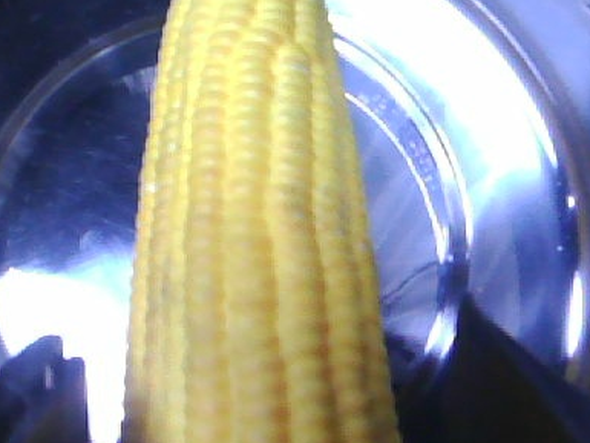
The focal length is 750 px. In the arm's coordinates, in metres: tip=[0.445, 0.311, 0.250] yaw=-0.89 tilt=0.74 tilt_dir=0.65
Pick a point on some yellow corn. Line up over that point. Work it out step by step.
Yellow corn: at (262, 442)
Where the gripper would land: (269, 382)
Offset right in the image ≈ -0.003 m
Offset up in the image ≈ -0.010 m
Image right, in the arm's axes = (cos(yaw), sin(yaw)) = (cos(-0.89), sin(-0.89)) = (0.629, -0.777)
Image up, in the arm's axes = (-sin(yaw), cos(yaw)) = (0.777, 0.629)
Move = offset right · image right + offset up · image up = -0.003 · (0.629, -0.777) + (-0.010) · (0.777, 0.629) = (-0.010, -0.004) m
New position = tip + move = (0.445, 0.311) + (-0.010, -0.004) = (0.435, 0.307) m
Distance to move = √((-0.010)² + (-0.004)²) = 0.011 m
Lined up already (within 0.02 m)? 0.011 < 0.02, so yes
